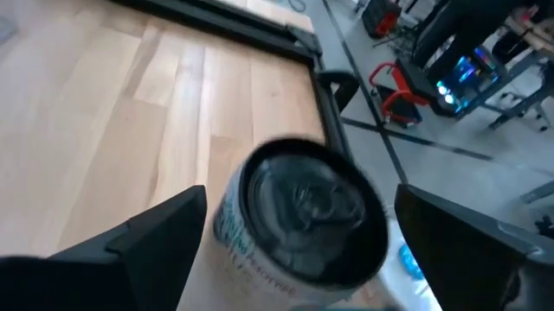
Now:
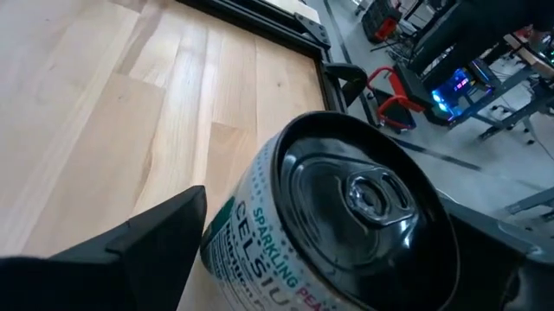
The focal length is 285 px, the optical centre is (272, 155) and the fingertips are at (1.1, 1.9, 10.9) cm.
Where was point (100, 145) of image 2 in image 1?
[112, 163]
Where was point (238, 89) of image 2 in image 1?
[234, 102]
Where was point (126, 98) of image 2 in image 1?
[133, 118]
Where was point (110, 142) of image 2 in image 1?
[120, 160]
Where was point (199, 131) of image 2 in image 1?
[199, 144]
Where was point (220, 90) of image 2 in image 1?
[217, 104]
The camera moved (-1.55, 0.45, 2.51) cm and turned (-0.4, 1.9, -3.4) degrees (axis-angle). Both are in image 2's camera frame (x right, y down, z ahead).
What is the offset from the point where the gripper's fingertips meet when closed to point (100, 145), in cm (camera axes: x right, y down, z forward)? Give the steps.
Same point in image 1: (112, 163)
Lens distortion: small
Without the rotation = (112, 163) rotated by (0.4, -1.9, 3.4) degrees = (99, 151)
Parallax in y = 151 − 145 = 6 px, too small to triangulate
Estimated depth ≈ 21.6 cm
Right of the camera = (x − centre x) × depth ÷ focal length = (100 − 272) × 21.6 ÷ 285 = -13.0 cm
Down from the camera = (y − centre y) × depth ÷ focal length = (145 − 155) × 21.6 ÷ 285 = -0.8 cm
Offset = (right, down, depth) − fingertips = (-13.0, -0.8, 21.6) − (1.1, 1.9, 10.9) = (-14.1, -2.7, 10.7) cm
Between the fingers? no
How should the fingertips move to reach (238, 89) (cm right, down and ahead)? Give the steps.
Same point in image 1: (234, 102)
Lens distortion: small
Without the rotation = (234, 102) rotated by (0.4, -1.9, 3.4) degrees = (228, 97)
Parallax in x = 228 − 238 = -10 px
Pixels from centre = 228 − 272 = -44 px
Depth = (focal length × move right − pixels from centre × move ahead) ÷ parallax = (285 × (-1.55) − (-44) × 2.51) ÷ (-10) = (-441.75 − (-110.44)) ÷ (-10) = -331.31 ÷ (-10) = 33.1 cm
Right of the camera = (x − centre x) × depth ÷ focal length = (238 − 272) × 33.1 ÷ 285 = -3.9 cm
Down from the camera = (y − centre y) × depth ÷ focal length = (89 − 155) × 33.1 ÷ 285 = -7.7 cm
Offset = (right, down, depth) − fingertips = (-3.9, -7.7, 33.1) − (1.1, 1.9, 10.9) = (-5.0, -9.6, 22.2) cm
Between the fingers? no
